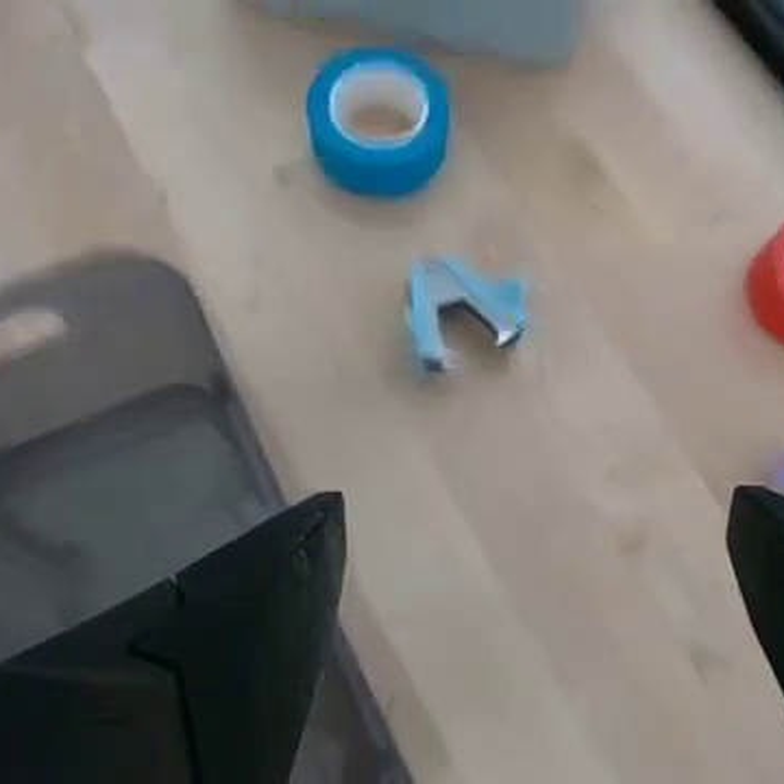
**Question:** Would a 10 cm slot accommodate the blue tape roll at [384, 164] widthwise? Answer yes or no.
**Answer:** yes

